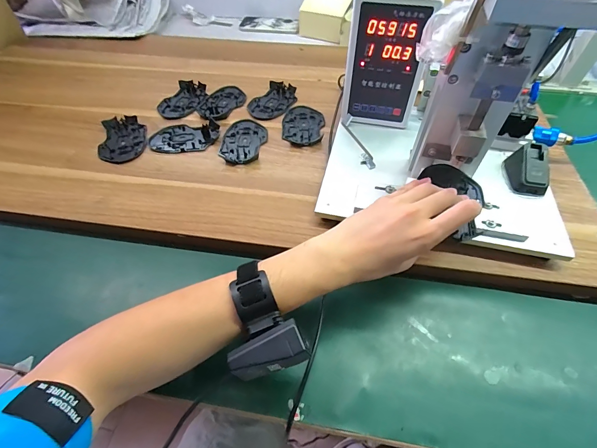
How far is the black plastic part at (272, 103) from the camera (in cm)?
60.3
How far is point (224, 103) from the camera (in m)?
0.598
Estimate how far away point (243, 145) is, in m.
0.527
